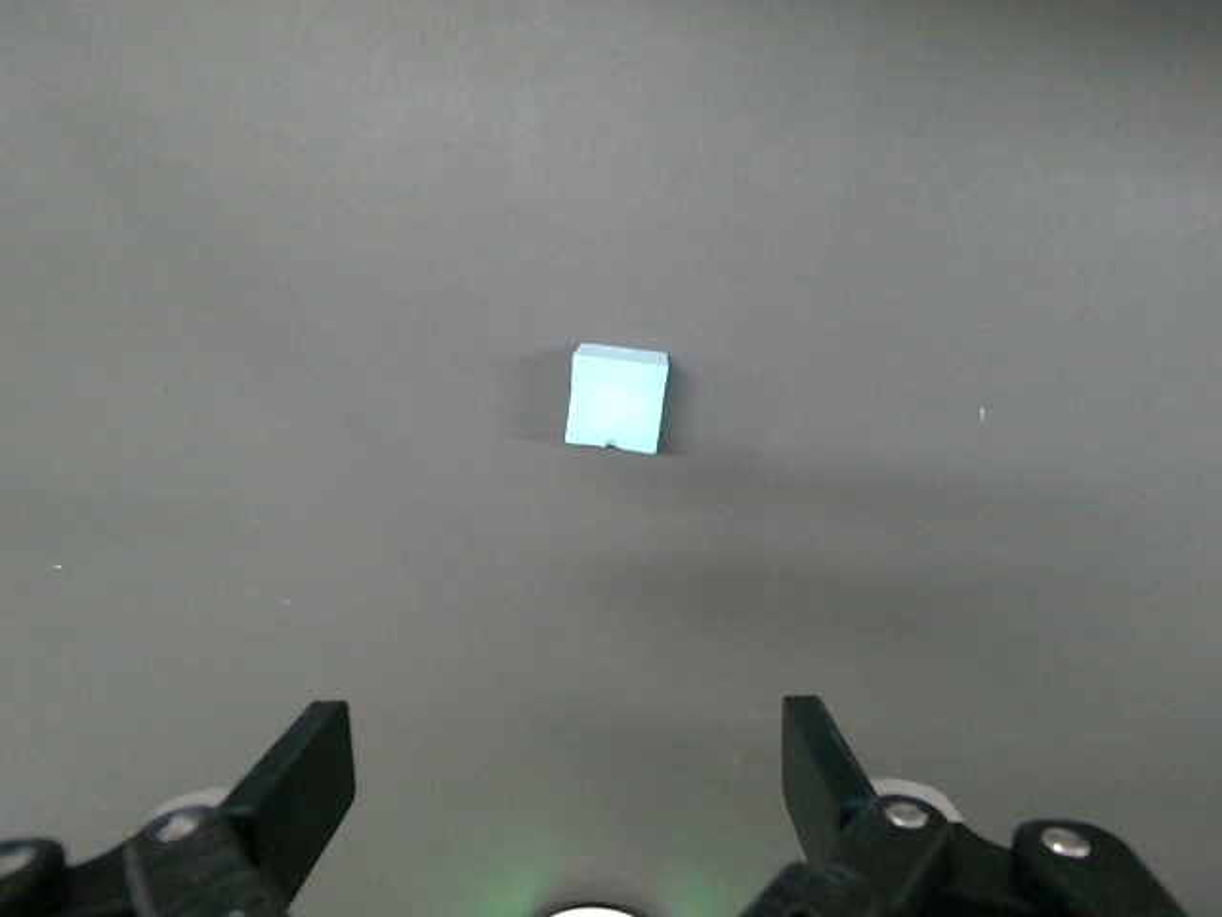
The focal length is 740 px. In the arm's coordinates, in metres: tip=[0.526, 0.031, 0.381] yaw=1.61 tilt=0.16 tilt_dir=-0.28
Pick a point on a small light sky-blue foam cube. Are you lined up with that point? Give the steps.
Small light sky-blue foam cube: at (617, 396)
Going straight down, the gripper lands at: (627, 434)
Error right in the image ≈ -0.007 m
Error up in the image ≈ 0.026 m
Image right, in the arm's axes = (cos(yaw), sin(yaw)) = (cos(1.61), sin(1.61)) = (-0.039, 0.999)
Image up, in the arm's axes = (-sin(yaw), cos(yaw)) = (-0.999, -0.039)
Move = error right * image right + error up * image up = -0.007 * (-0.039, 0.999) + 0.026 * (-0.999, -0.039) = (-0.026, -0.008) m
Target = tip + move = (0.526, 0.031) + (-0.026, -0.008) = (0.500, 0.023) m
Distance to move = sqrt((-0.026)^2 + (-0.008)^2) = 0.027 m
Lined up (within 0.02 m)? 0.027 >= 0.02, so no
